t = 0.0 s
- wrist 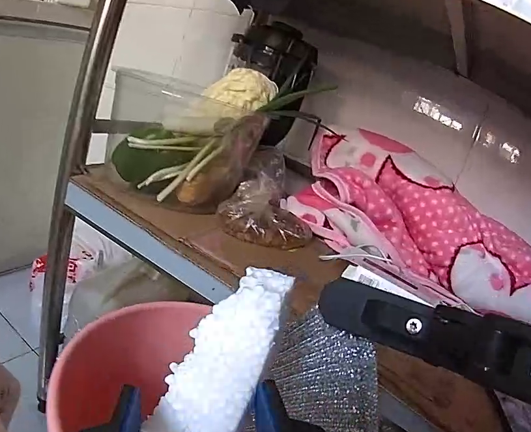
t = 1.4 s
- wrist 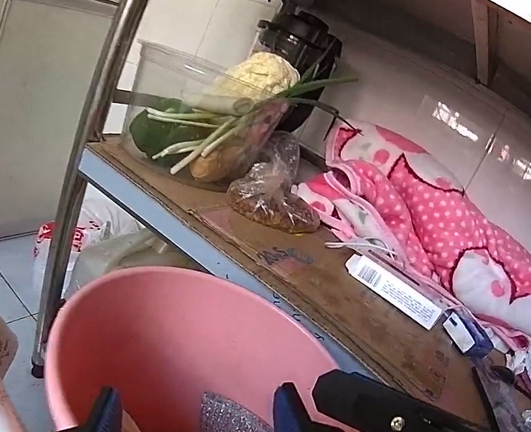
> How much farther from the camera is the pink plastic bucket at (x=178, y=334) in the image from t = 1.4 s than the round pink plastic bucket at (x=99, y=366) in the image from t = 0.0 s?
3.3 in
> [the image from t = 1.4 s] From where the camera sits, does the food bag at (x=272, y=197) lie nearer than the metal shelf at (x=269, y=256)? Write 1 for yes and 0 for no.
0
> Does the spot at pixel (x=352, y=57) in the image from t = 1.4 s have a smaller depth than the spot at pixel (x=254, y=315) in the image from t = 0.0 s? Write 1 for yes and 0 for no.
0
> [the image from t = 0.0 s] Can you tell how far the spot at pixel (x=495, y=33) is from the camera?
16.2 in
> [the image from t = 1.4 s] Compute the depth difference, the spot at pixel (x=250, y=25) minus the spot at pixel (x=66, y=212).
10.6 in
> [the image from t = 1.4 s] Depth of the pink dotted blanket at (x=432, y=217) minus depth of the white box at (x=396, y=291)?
5.2 in
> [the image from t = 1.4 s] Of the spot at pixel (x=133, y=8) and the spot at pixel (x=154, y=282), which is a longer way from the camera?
The spot at pixel (x=133, y=8)
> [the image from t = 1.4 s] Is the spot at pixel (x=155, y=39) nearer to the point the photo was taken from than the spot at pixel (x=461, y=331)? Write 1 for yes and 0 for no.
0
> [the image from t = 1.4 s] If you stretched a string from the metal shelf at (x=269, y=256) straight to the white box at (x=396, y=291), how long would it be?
6.3 in
